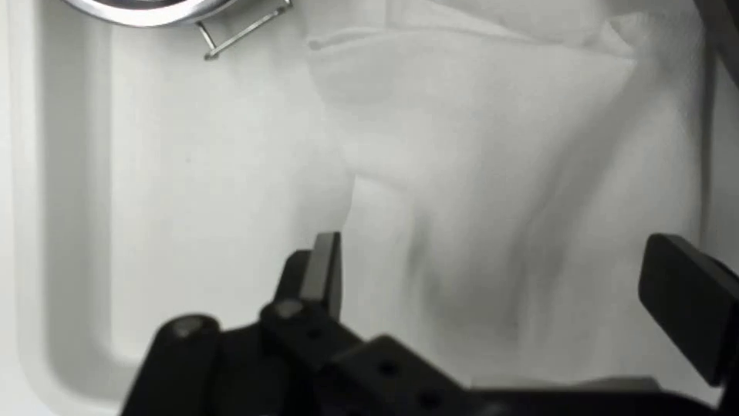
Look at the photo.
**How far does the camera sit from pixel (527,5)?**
207 mm

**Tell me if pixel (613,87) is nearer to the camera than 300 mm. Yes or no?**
yes

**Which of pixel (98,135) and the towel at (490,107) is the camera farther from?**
pixel (98,135)

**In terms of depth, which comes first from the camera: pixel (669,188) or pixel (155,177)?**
pixel (669,188)

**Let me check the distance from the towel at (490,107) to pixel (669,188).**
66 mm

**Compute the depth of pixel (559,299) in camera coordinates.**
199 mm

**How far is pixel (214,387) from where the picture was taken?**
100 mm

